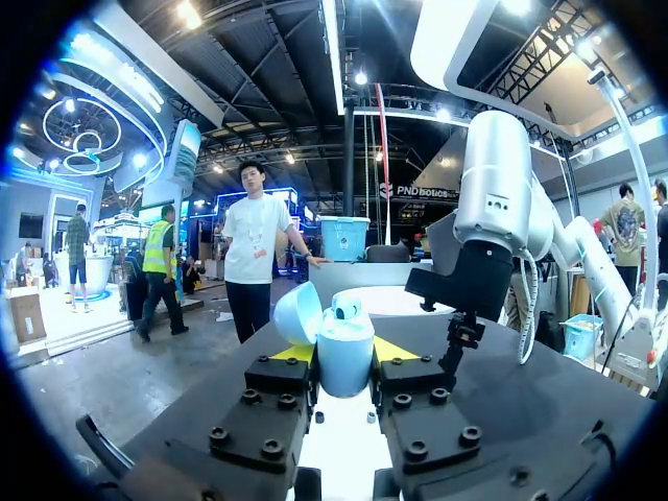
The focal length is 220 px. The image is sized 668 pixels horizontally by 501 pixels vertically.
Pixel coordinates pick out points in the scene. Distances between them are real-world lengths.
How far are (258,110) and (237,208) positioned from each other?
3773 millimetres

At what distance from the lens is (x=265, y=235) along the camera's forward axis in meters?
1.346

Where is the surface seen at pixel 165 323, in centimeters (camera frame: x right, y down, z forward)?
(-224.7, 85.1, 198.9)

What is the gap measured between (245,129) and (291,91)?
1.859 meters

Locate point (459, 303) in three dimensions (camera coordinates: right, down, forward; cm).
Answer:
(11.4, 4.7, 19.2)

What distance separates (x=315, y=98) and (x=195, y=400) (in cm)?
451.1

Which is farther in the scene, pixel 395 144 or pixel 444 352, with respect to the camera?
pixel 395 144

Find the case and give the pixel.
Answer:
[344,356]

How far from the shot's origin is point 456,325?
18.6 centimetres

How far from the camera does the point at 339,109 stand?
2779 mm

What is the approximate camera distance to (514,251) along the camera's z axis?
0.188 meters

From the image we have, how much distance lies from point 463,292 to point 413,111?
3.585 metres

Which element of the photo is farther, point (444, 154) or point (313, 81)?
point (444, 154)

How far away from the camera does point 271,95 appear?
10.484 ft

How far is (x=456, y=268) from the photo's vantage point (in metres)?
0.206

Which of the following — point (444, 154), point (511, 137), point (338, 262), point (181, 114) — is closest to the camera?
point (511, 137)

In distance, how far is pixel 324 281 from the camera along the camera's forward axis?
4.639ft

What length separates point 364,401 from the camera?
0.794ft
